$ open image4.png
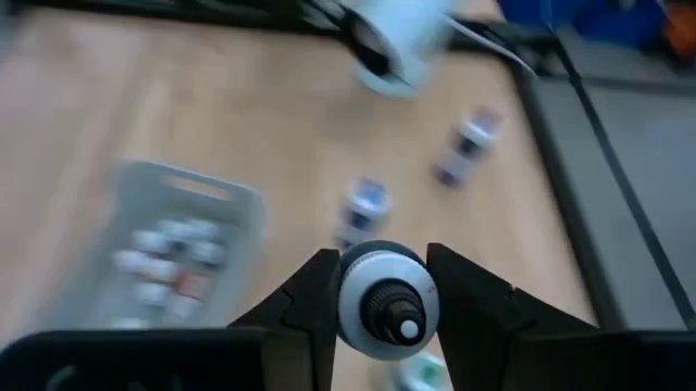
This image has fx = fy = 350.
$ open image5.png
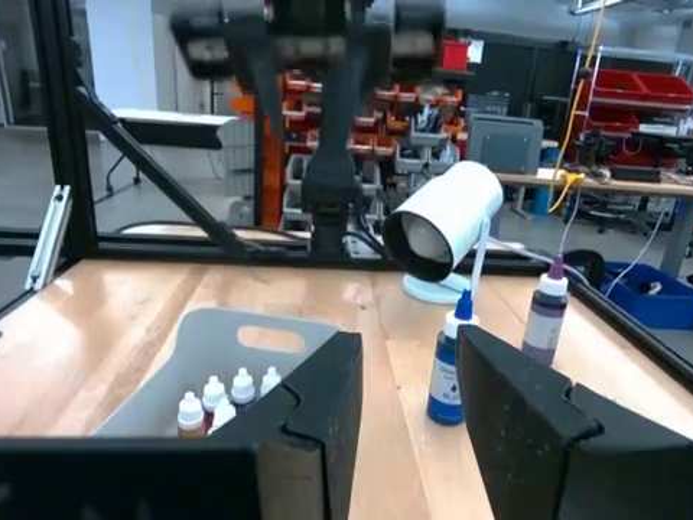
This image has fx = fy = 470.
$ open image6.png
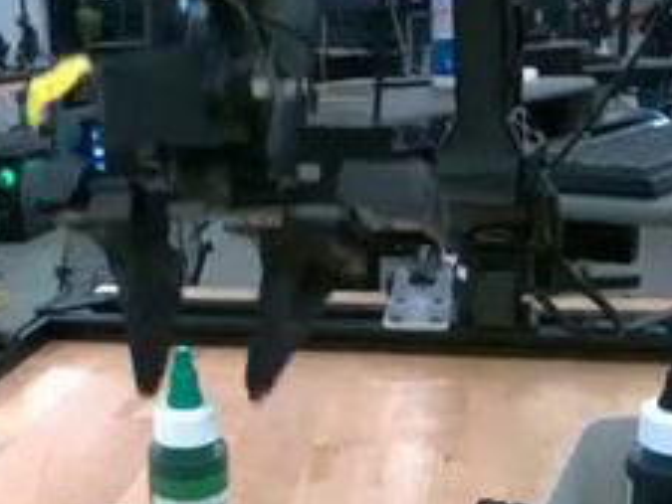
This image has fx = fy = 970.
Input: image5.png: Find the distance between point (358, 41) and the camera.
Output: The camera is separated from point (358, 41) by 0.303 meters.
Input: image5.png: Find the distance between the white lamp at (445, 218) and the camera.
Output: The camera is separated from the white lamp at (445, 218) by 0.527 meters.
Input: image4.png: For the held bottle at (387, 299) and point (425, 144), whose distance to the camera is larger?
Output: Of the held bottle at (387, 299) and point (425, 144), the camera is farther from point (425, 144).
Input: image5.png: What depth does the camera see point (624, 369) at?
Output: The depth at point (624, 369) is 0.465 meters.
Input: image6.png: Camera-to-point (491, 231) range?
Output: Point (491, 231) appears at a camera distance of 0.743 meters.
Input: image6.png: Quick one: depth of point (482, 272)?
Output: The picture puts point (482, 272) at a depth of 0.766 meters.
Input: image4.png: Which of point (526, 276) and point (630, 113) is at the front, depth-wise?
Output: In the comparison between point (526, 276) and point (630, 113), the closer to the camera is point (526, 276).
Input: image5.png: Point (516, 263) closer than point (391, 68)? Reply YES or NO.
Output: NO
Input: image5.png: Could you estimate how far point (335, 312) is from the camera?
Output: The estimated depth of point (335, 312) from the camera is 0.553 meters.
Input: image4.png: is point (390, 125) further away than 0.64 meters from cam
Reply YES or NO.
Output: NO
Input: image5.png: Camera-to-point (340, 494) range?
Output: The distance from the camera to point (340, 494) is 0.071 meters.
